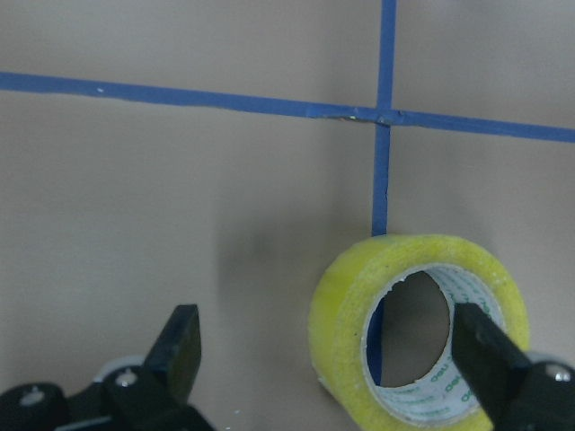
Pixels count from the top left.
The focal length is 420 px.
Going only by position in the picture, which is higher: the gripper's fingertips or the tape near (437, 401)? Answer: The gripper's fingertips.
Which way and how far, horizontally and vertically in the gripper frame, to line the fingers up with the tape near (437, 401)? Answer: 6.6 centimetres to the right, then 7.9 centimetres down.
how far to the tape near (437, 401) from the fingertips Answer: Approximately 11.9 centimetres.
